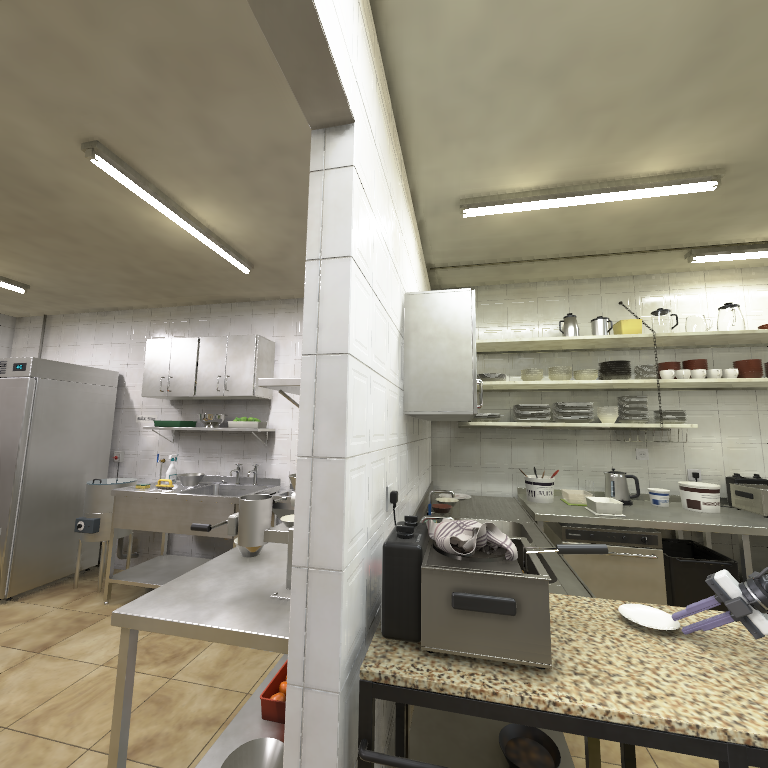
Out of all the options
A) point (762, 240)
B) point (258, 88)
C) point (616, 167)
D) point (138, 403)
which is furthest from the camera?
point (138, 403)

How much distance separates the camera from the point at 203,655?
222.7cm

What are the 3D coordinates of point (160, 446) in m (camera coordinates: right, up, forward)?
(-2.282, -0.638, 3.607)

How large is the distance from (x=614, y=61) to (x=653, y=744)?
1.880 metres

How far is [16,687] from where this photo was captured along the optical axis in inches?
76.13

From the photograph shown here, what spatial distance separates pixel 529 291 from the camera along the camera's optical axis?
3.026 meters

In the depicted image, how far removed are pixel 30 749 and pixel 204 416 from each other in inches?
84.07

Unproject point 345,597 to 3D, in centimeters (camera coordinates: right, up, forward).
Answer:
(-8.4, -46.6, 77.1)

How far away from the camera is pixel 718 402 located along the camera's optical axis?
2635mm

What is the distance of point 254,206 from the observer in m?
2.045

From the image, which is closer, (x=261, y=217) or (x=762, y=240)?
(x=261, y=217)

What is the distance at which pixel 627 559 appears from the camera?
2.007 meters

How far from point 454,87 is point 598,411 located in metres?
2.236

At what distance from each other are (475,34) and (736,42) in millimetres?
853

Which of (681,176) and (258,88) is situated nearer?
(258,88)

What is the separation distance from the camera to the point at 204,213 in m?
2.120

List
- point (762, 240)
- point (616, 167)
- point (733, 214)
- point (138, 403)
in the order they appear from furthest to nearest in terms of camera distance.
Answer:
point (138, 403), point (762, 240), point (733, 214), point (616, 167)

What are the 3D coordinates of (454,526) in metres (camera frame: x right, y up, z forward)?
(0.191, -0.386, 0.956)

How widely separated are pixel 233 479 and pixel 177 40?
10.170ft

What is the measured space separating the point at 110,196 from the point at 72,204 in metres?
0.291

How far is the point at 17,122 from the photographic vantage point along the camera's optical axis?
1.498m

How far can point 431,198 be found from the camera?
6.401ft
